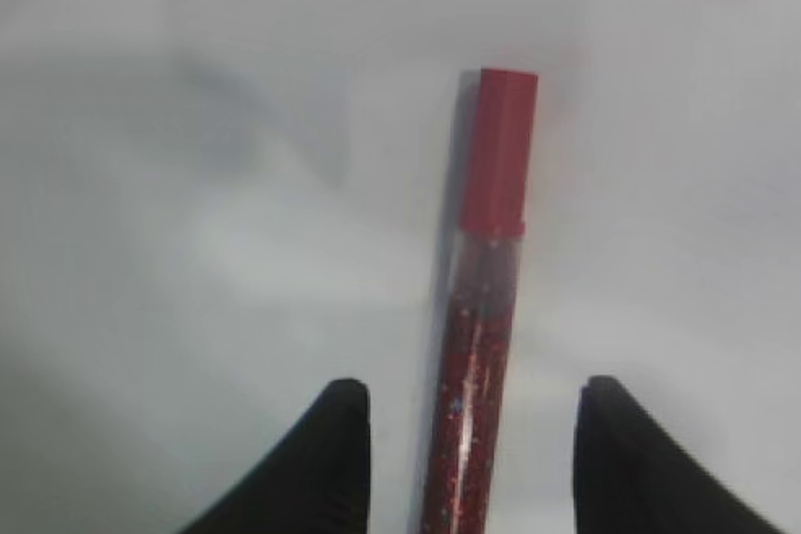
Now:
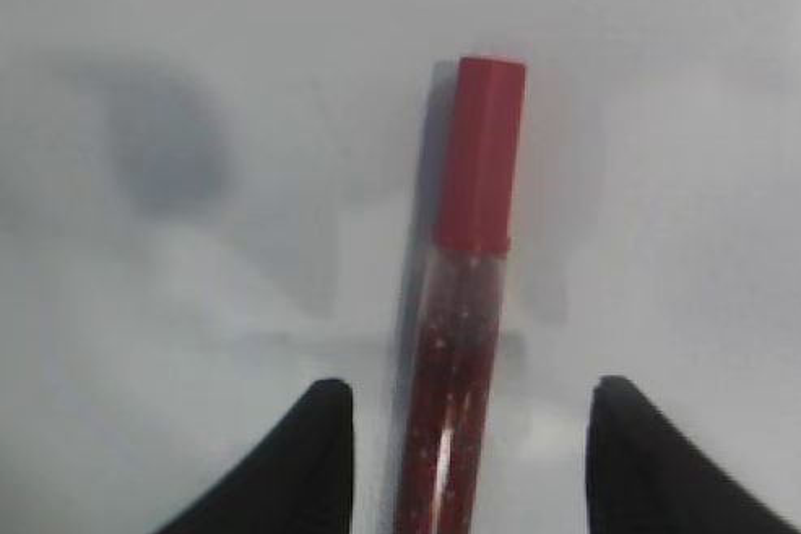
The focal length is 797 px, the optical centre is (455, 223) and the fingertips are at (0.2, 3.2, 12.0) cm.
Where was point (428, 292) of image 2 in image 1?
[455, 269]
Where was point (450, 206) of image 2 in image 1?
[473, 196]
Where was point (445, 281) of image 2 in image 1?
[470, 260]
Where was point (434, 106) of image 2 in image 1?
[461, 107]
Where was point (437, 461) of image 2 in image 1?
[463, 415]
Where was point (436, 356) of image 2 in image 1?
[461, 323]
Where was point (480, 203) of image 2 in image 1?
[498, 193]
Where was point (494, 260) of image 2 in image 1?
[511, 241]
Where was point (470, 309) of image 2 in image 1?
[490, 284]
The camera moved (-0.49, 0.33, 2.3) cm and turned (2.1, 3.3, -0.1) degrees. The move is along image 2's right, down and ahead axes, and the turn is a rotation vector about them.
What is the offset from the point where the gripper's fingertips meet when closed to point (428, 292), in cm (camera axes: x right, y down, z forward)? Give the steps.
In image 1: (455, 269)
Lens distortion: small
Corrected for the turn = (455, 269) rotated by (-2.1, -3.3, 0.1) degrees = (409, 298)
Parallax in x = 409 − 428 = -19 px
Pixels from centre = 409 − 455 = -46 px
Depth = (focal length × move right − pixels from centre × move ahead) / parallax = (797 × (-0.49) − (-46) × 2.3) / (-19) = (-390.53 − (-105.8)) / (-19) = -284.73 / (-19) = 15.0 cm
Right of the camera = (x − centre x) × depth / focal length = (428 − 455) × 15.0 / 797 = -0.5 cm
Down from the camera = (y − centre y) × depth / focal length = (292 − 223) × 15.0 / 797 = 1.3 cm
Offset = (right, down, depth) − fingertips = (-0.5, 1.3, 15.0) − (0.2, 3.2, 12.0) = (-0.7, -1.9, 3.0) cm
Is that point where the fingertips would close? no
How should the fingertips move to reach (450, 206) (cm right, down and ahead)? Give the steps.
In image 1: (473, 196)
Lens distortion: small
Corrected for the turn = (473, 196) rotated by (-2.1, -3.3, 0.1) degrees = (427, 225)
Parallax in x = 427 − 450 = -23 px
Pixels from centre = 427 − 455 = -28 px
Depth = (focal length × move right − pixels from centre × move ahead) / parallax = (797 × (-0.49) − (-28) × 2.3) / (-23) = (-390.53 − (-64.4)) / (-23) = -326.13 / (-23) = 14.2 cm
Right of the camera = (x − centre x) × depth / focal length = (450 − 455) × 14.2 / 797 = -0.1 cm
Down from the camera = (y − centre y) × depth / focal length = (206 − 223) × 14.2 / 797 = -0.3 cm
Offset = (right, down, depth) − fingertips = (-0.1, -0.3, 14.2) − (0.2, 3.2, 12.0) = (-0.3, -3.5, 2.2) cm
Is that point where the fingertips would close? no
